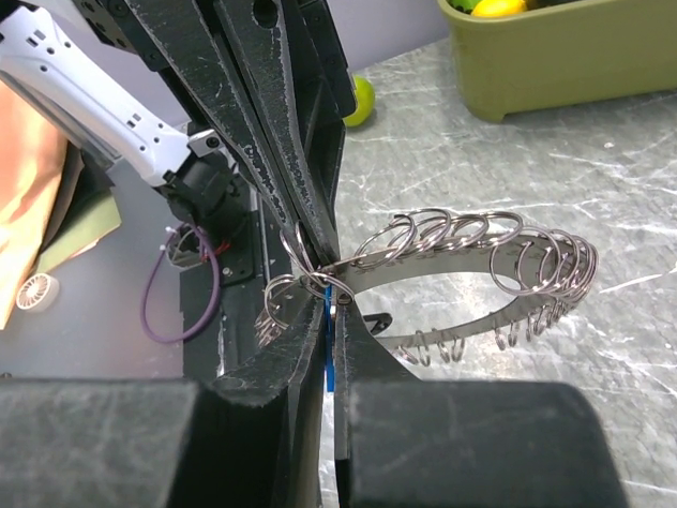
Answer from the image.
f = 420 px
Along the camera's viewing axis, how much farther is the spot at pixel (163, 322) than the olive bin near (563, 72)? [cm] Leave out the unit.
8.3
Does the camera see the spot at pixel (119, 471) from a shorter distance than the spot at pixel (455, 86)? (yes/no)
yes
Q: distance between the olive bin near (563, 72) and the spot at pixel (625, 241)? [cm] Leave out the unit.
21.4
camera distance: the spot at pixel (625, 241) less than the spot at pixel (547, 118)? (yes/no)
yes
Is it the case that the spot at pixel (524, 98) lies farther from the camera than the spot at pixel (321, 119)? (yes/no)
yes
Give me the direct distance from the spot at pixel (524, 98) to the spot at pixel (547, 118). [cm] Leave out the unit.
5.4
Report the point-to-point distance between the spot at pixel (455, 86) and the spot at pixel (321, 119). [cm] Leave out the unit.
54.6
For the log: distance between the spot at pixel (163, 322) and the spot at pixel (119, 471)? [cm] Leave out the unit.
59.7
